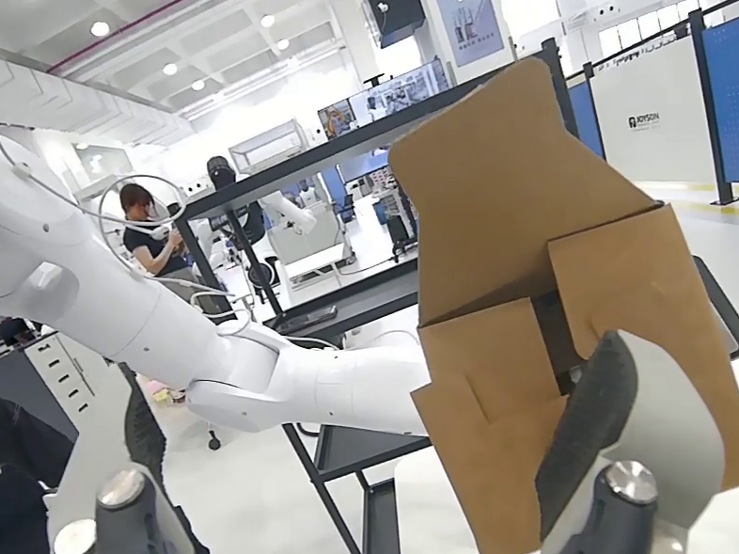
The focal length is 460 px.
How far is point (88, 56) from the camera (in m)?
5.376
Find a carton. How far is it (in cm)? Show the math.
Pixel: (542, 293)
Endpoints: (421, 339), (690, 255)
Size in pixels = √((690 - 421)² + (339 - 255)²) = 282 px
Actual size ≈ 8.0 cm
Depth = focal length · actual size / size in pixels = 460 · 8.0 / 282 = 13.0 cm
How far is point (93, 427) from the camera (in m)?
0.098
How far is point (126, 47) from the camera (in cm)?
541.1
